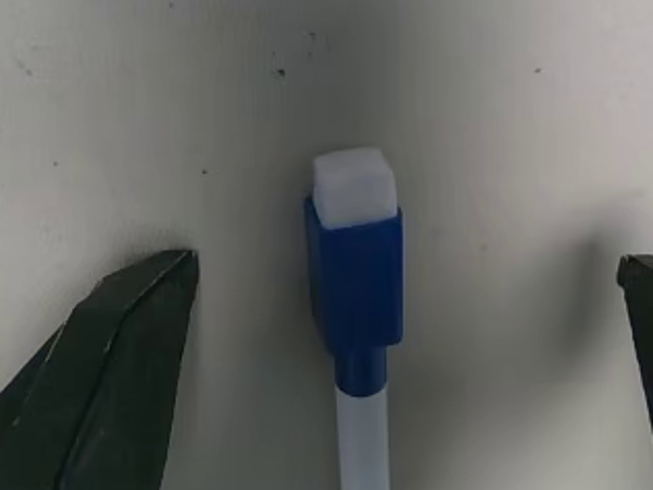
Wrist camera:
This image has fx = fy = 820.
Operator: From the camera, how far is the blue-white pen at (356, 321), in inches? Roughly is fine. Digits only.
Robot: 5
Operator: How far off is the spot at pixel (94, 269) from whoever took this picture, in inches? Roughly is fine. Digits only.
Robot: 5
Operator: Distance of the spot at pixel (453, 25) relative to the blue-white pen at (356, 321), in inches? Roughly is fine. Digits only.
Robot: 2
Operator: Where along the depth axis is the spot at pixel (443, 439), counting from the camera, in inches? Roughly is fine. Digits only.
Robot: 6
